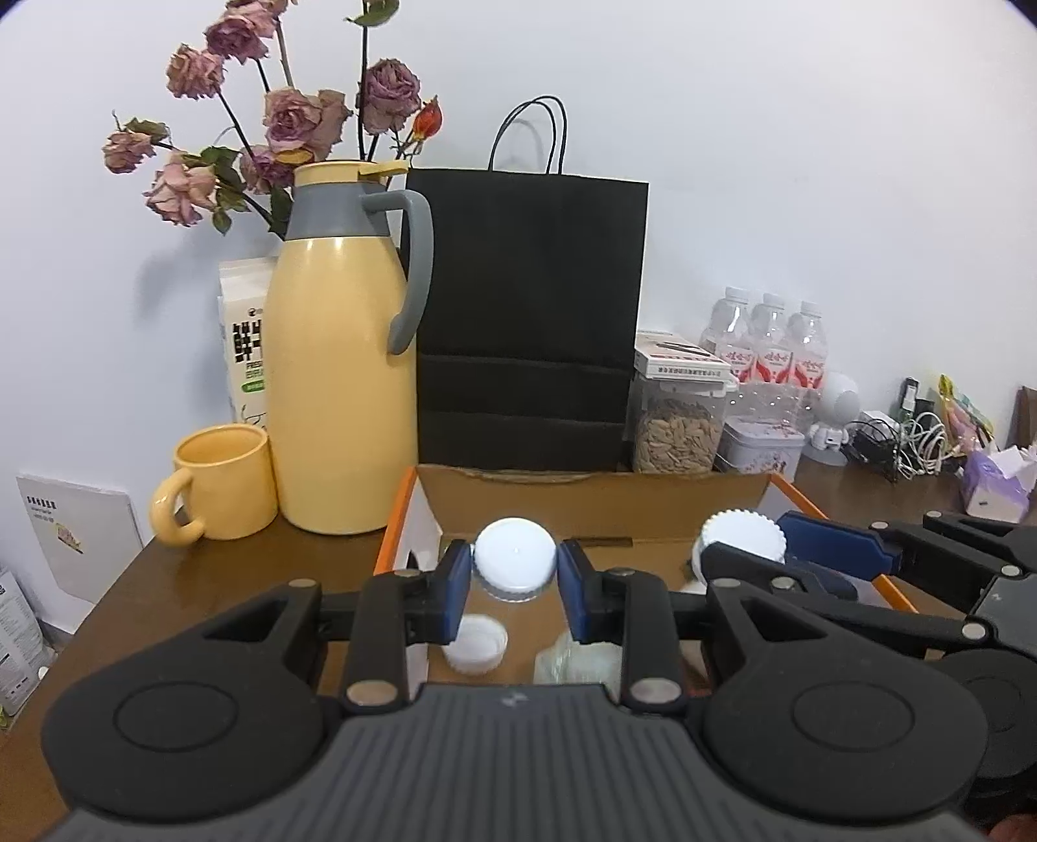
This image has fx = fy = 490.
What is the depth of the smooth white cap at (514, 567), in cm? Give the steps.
Actual span ≈ 2.8 cm
Edges: (514, 517), (514, 603)
Apparent span = 603 - 517 = 86 px
Distance from the camera = focal length * actual span / apparent span = 490 * 2.8 / 86 = 16.0 cm
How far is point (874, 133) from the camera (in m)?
0.491
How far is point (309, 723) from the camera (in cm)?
5.0
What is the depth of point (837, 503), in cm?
50.0
